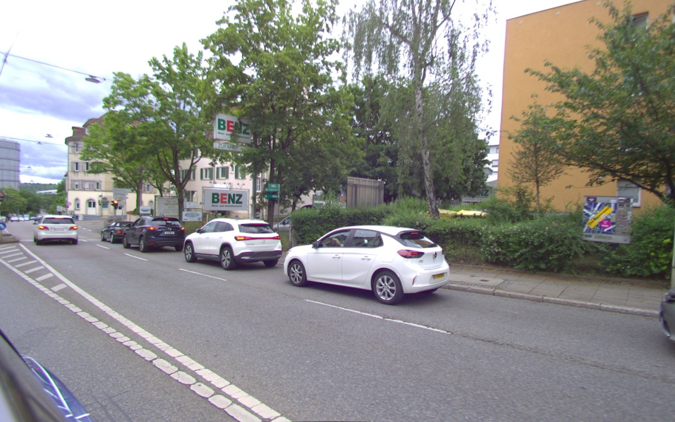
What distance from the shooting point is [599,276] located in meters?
7.93

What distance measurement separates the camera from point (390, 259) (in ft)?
21.2

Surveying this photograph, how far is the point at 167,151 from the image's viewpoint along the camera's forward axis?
2416cm

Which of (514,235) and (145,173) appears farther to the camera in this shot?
(145,173)

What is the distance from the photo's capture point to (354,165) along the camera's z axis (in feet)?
79.7

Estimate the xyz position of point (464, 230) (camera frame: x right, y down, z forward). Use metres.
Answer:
(3.82, 0.59, 10.17)

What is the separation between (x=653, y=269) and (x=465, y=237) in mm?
4139

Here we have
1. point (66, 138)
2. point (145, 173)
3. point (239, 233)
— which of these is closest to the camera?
point (239, 233)

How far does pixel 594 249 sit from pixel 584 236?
0.33 meters

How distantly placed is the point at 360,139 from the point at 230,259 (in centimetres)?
1188

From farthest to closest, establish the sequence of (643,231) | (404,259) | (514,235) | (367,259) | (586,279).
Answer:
(514,235) → (586,279) → (643,231) → (367,259) → (404,259)

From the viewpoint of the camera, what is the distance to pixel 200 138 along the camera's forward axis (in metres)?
27.6

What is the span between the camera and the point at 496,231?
9315 millimetres

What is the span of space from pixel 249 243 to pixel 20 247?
46.0ft

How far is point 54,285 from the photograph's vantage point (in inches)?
304

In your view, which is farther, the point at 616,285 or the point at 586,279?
the point at 586,279

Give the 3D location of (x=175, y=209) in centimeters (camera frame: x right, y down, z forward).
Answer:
(-1345, -6, 3005)

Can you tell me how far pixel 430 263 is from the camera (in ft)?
21.6

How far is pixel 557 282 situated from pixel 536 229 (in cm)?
130

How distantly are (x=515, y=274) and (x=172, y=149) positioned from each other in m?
23.6

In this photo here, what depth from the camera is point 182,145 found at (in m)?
22.3

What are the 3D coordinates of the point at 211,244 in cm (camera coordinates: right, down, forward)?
(-397, 111, 1157)

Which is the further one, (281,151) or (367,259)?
(281,151)
